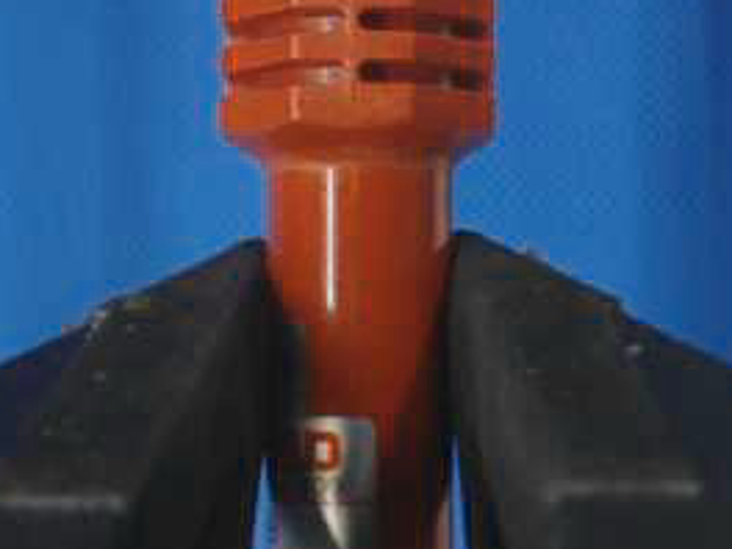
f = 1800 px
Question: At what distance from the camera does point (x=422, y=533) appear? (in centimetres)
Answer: Point (x=422, y=533) sits 15.2 cm from the camera.

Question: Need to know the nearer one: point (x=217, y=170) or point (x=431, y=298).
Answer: Looking at point (x=217, y=170) and point (x=431, y=298), what sits nearer the lens is point (x=431, y=298).

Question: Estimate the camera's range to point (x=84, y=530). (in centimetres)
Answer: Point (x=84, y=530) is at a depth of 8.2 cm.

